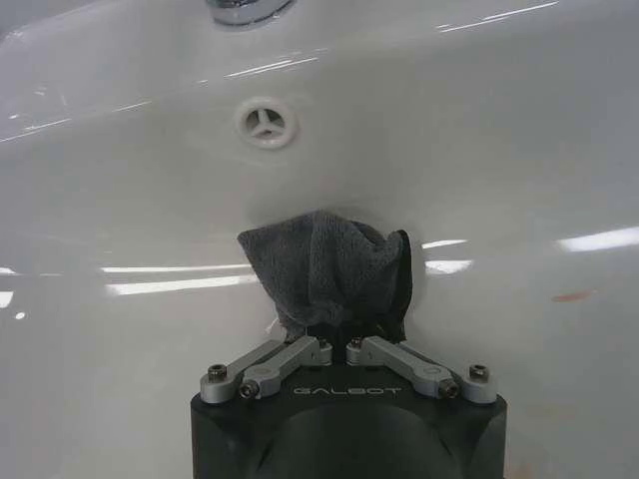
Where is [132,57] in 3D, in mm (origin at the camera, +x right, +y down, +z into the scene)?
(-94, -96, 197)

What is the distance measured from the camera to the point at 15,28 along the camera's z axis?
212mm

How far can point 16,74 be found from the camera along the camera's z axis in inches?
8.27

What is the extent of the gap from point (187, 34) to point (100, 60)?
0.051 metres

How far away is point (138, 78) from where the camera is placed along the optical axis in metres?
0.195

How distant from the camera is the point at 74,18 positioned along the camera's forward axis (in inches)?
8.04

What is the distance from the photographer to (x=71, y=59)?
0.206m

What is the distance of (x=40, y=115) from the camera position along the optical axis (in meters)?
0.208

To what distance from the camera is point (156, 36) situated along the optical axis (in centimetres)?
19.5

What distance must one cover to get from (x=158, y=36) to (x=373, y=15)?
0.357ft

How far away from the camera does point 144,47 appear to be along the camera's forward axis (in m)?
0.196

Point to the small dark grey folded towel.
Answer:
(334, 271)

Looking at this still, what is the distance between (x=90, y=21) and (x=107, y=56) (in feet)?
0.071

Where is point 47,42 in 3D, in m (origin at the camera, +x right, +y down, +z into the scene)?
(-0.145, -0.109, 0.208)
